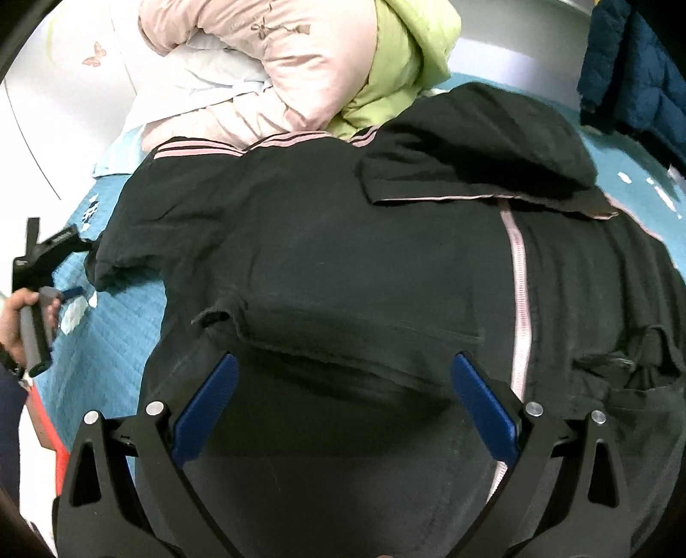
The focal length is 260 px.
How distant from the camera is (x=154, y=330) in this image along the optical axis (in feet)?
0.864

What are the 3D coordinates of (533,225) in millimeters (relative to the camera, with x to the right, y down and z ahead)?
(219, -62, 242)

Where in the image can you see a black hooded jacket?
(364, 266)

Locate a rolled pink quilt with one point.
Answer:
[275,64]

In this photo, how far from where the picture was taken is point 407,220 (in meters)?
0.250

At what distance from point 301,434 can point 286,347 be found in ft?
0.212

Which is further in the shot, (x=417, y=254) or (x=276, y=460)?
(x=417, y=254)

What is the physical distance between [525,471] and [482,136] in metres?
0.283

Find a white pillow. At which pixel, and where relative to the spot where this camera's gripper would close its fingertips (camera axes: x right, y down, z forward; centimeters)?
(193, 80), offset (-27.7, -40.8, 20.3)

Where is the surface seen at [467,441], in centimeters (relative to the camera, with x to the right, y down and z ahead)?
(9.3, 11.8, 15.4)

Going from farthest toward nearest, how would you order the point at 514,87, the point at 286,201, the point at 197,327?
the point at 514,87 > the point at 286,201 > the point at 197,327

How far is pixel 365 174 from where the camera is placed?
27.5cm

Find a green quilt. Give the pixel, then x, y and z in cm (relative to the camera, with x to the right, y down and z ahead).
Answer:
(408, 55), at (12.0, -40.0, 33.7)

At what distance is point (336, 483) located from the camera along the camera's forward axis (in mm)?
144

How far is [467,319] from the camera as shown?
20.0 centimetres

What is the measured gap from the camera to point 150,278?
1.009 ft

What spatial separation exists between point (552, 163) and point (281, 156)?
32.0cm

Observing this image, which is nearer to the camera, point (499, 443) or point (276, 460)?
point (499, 443)

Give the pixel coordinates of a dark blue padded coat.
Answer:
[634,64]

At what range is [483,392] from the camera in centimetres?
8.5

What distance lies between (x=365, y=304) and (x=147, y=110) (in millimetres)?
583

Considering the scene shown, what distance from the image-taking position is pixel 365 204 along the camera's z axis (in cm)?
26.3
